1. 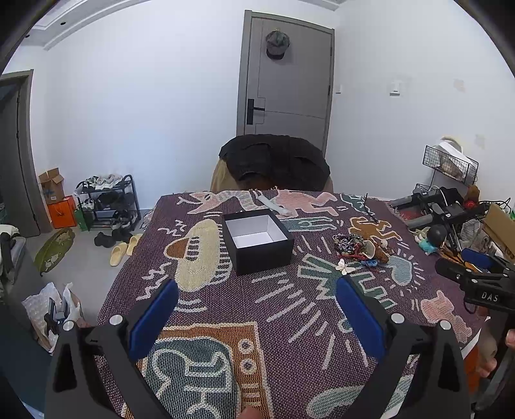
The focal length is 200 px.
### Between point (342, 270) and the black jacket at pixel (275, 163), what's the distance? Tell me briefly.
Somewhere around 56.6 cm.

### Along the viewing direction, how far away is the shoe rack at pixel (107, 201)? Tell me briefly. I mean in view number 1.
149.8 cm or so.

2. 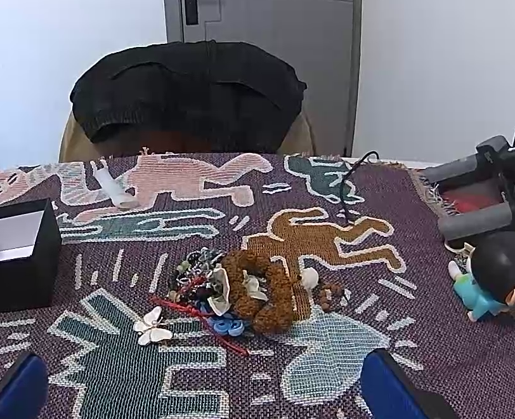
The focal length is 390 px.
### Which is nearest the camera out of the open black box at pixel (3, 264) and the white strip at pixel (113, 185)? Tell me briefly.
That would be the open black box.

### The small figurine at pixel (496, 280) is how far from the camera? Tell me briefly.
About 29.5 cm.

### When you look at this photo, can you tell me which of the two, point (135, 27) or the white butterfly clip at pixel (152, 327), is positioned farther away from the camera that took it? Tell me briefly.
Point (135, 27) is more distant.

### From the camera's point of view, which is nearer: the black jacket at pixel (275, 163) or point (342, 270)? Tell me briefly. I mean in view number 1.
It's point (342, 270).

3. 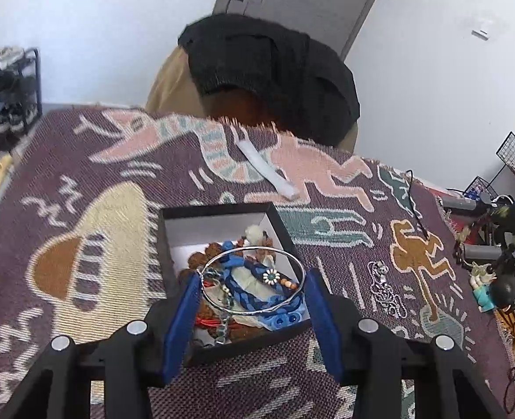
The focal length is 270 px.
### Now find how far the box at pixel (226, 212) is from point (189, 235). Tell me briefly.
That's roughly 4.0 cm.

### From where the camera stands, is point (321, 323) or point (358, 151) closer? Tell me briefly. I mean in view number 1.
The closer one is point (321, 323).

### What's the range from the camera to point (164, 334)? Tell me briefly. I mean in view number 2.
Close to 30.4 cm.

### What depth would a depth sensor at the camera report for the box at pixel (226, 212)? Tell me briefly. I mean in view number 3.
The box at pixel (226, 212) sits about 24.0 cm away.

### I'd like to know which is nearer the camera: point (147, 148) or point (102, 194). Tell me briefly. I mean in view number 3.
I'd say point (102, 194).

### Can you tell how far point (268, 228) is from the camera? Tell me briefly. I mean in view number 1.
Depth: 43.0 cm.

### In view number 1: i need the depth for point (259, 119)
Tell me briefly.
161.0 cm or so.

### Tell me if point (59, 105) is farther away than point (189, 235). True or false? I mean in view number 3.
true

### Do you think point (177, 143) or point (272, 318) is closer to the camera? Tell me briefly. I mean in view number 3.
Closer: point (272, 318)

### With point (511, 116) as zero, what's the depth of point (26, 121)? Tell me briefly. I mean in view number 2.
86.4 cm behind.

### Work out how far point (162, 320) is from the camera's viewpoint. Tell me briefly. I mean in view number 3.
I'd estimate 7.9 cm.

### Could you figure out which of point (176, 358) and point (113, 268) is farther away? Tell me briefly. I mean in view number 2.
I think point (113, 268).

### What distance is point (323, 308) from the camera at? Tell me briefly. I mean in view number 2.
Its depth is about 34.1 cm.

